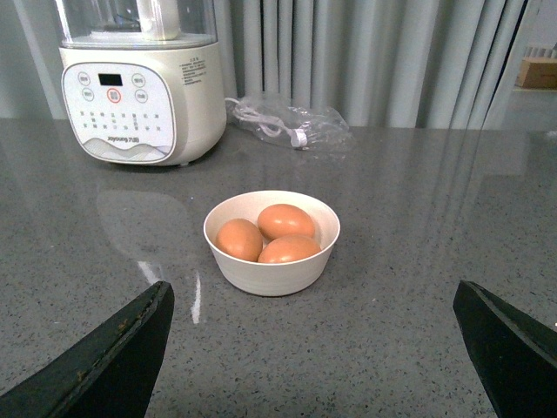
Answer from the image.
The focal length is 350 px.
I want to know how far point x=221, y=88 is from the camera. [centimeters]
55.6 cm
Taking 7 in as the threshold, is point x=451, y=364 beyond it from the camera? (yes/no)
yes
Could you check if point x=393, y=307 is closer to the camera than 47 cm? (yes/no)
yes
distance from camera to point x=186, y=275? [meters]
0.314 m
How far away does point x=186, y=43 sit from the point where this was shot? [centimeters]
44.3 cm
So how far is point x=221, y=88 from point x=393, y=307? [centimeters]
43.3 cm
